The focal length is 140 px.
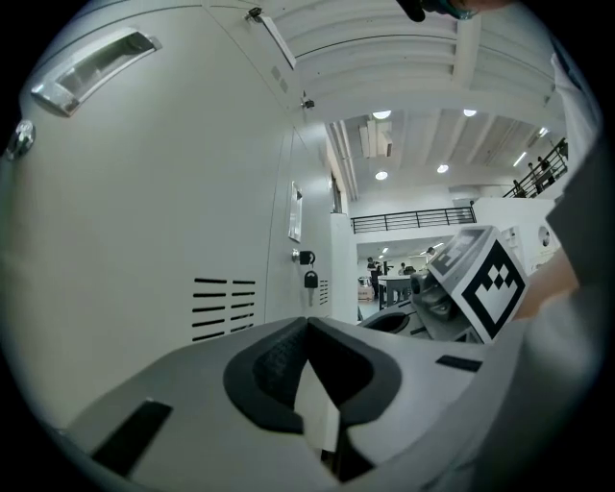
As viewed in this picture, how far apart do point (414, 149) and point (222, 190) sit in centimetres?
648.9

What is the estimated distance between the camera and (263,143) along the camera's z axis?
0.172 m

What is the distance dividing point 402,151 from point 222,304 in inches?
250.84

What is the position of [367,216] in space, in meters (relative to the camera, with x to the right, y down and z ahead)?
(2.821, -1.164, 6.275)

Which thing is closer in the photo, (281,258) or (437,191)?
(281,258)

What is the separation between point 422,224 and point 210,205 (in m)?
7.379

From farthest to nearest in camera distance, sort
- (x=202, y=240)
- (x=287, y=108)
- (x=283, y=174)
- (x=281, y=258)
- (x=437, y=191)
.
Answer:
1. (x=437, y=191)
2. (x=287, y=108)
3. (x=283, y=174)
4. (x=281, y=258)
5. (x=202, y=240)

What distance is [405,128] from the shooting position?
10.997 ft

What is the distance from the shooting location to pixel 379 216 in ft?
20.016

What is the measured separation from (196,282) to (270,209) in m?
0.121

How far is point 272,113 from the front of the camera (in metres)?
0.193

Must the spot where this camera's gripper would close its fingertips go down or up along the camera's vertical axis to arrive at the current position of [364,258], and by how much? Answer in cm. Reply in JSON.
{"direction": "down", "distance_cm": 73.1}

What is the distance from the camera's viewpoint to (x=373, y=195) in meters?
6.306

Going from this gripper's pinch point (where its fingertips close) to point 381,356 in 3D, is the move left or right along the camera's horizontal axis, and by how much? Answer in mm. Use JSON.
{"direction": "right", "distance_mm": 24}

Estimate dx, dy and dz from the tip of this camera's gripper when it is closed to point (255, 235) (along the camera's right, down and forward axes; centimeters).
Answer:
(-6.3, -6.0, 4.3)

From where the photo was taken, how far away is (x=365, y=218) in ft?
20.923

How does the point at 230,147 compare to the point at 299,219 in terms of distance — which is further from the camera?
the point at 299,219

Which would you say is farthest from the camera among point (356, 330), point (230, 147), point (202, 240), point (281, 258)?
point (281, 258)

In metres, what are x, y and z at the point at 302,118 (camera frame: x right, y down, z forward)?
(-0.010, -0.338, 0.326)

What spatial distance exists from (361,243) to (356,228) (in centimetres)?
76.1

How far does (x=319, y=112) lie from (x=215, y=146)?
694 mm

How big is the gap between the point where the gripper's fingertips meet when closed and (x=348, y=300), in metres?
0.367

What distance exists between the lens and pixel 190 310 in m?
0.081

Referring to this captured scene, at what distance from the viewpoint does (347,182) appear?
5.663 metres

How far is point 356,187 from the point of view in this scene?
5.850m

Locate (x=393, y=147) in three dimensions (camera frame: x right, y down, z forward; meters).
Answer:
(3.088, -3.338, 4.115)

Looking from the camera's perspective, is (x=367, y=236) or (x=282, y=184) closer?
(x=282, y=184)
